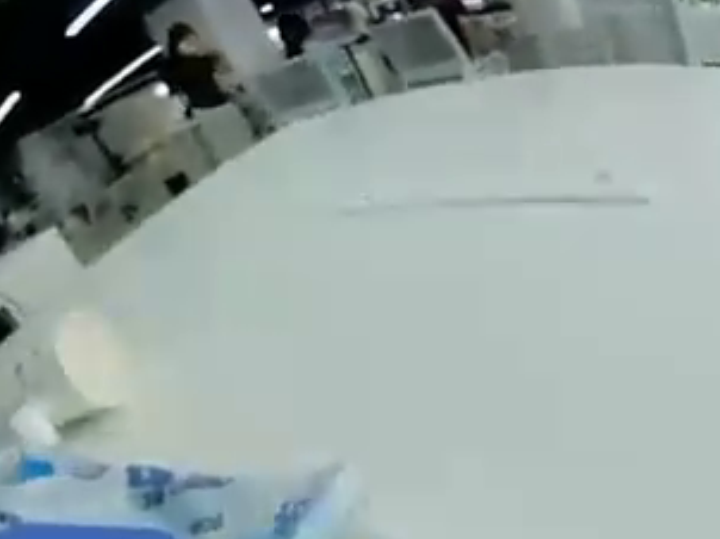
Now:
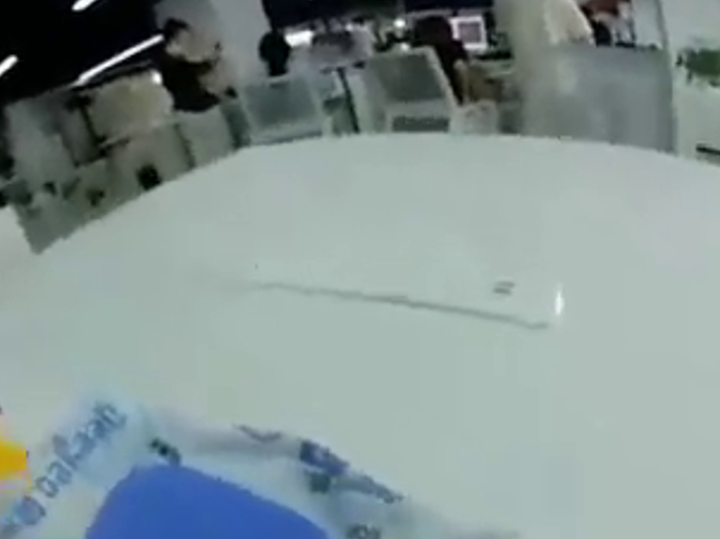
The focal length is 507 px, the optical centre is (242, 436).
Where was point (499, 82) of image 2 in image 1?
[506, 32]
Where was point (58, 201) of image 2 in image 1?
[88, 224]
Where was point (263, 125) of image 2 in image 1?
[284, 108]
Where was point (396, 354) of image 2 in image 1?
[539, 239]
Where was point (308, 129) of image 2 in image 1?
[328, 105]
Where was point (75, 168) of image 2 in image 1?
[102, 187]
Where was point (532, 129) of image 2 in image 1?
[545, 66]
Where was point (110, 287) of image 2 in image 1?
[217, 248]
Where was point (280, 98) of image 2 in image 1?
[296, 81]
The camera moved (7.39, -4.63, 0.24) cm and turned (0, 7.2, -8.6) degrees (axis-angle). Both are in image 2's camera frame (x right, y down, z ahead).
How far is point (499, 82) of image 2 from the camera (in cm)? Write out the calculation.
Same point in image 1: (506, 32)
Lens distortion: too large to triangulate
Estimated depth ~ 193.8 cm
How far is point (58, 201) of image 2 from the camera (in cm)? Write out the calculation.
Same point in image 1: (88, 224)
Lens distortion: too large to triangulate
Estimated depth ~ 437.7 cm
